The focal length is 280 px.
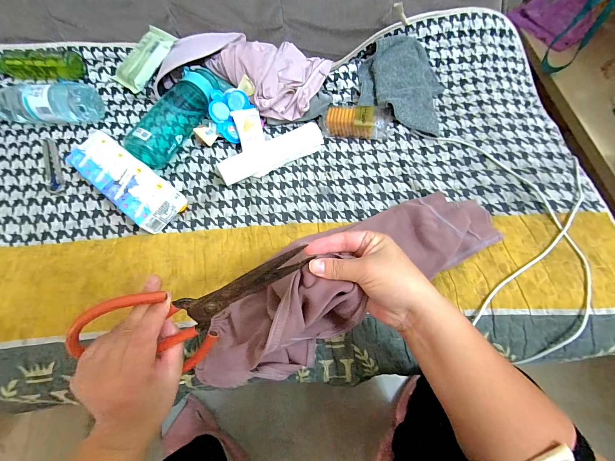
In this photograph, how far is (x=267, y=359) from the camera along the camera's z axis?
12.42 inches

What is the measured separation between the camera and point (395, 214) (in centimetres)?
42.1

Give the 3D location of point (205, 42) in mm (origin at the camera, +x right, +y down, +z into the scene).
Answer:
(-202, -372, 552)

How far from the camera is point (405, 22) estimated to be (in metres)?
0.557

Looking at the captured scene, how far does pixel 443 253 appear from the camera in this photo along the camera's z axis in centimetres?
37.3

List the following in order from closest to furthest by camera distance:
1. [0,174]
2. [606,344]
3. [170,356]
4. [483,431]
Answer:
[483,431] < [170,356] < [606,344] < [0,174]

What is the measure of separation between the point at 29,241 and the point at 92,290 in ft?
0.487

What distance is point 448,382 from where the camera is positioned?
0.783 feet

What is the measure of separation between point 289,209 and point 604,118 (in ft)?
2.482

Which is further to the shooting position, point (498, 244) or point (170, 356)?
point (498, 244)

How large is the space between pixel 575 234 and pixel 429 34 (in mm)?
469

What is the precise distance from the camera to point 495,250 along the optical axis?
0.392 m

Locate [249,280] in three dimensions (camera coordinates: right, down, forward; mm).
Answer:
(-53, 46, 254)

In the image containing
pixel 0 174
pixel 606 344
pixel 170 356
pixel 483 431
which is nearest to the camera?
pixel 483 431

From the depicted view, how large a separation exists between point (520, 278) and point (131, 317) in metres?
0.459

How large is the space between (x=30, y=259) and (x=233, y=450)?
21.69 inches

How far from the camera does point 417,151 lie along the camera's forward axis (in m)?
0.499

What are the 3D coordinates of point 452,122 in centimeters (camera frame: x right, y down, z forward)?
(26.4, -19.8, 50.8)

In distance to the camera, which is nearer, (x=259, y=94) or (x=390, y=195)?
(x=390, y=195)

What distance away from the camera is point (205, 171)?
0.496 m

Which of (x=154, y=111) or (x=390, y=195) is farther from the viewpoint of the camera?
(x=154, y=111)

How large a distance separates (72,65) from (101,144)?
0.235m

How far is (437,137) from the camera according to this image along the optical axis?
49.7cm
